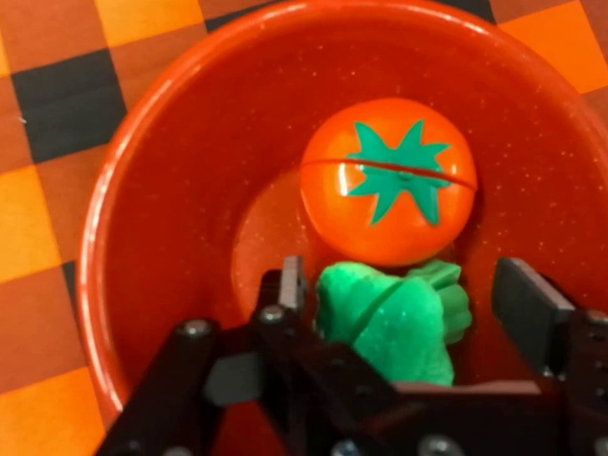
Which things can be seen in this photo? A toy tomato, a green toy vegetable, a red bowl, a checked cloth and a black gripper.
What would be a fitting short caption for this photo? Toy vegetables in a red bowl
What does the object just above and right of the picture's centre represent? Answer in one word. Tomato
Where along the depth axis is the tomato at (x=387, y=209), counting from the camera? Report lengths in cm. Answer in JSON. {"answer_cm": 14.3}
